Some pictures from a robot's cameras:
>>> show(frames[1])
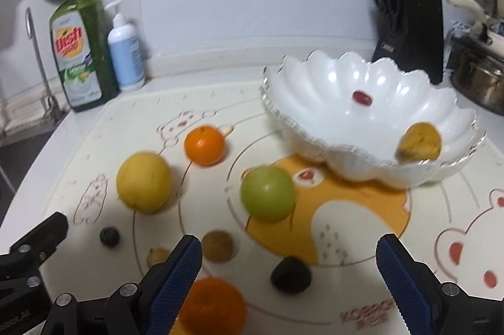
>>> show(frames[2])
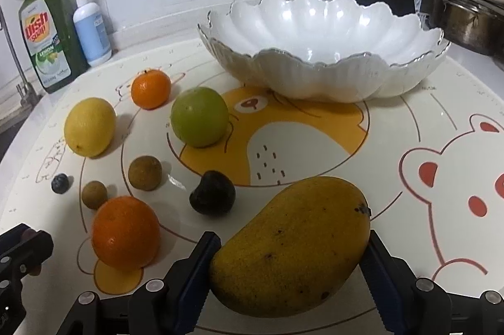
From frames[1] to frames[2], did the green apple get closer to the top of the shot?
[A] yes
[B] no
[A] yes
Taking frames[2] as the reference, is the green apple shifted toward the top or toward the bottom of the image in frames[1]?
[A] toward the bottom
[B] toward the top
[A] toward the bottom
